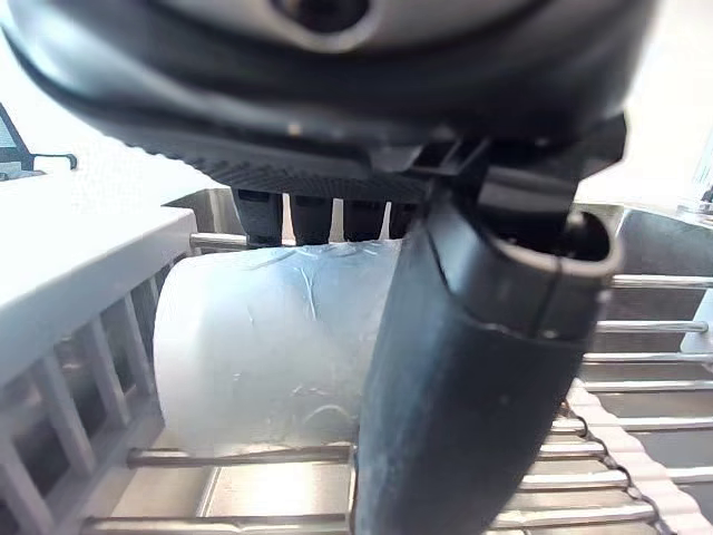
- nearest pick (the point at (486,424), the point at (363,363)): the point at (486,424)
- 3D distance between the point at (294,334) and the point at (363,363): 2.0 cm
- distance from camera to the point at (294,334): 8.9 cm
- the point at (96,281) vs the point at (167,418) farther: the point at (96,281)
